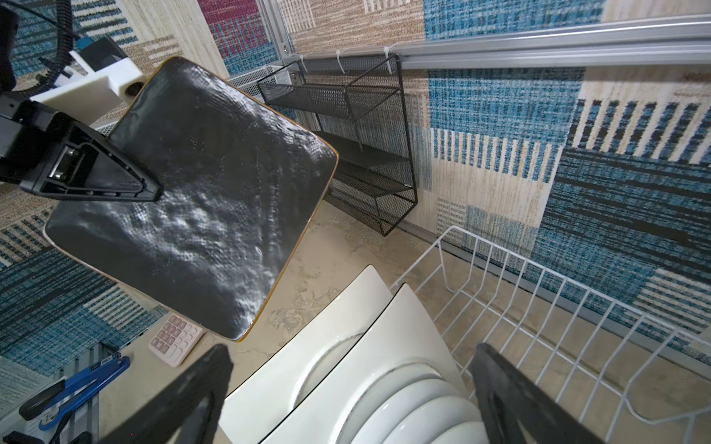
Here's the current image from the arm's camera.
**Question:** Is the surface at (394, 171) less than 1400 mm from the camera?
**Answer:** yep

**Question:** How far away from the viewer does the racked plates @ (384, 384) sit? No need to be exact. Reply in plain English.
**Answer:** 239 mm.

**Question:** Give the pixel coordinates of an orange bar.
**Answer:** I'd need a view that shows the orange bar, and this one doesn't.

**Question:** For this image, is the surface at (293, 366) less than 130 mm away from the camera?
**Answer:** nope

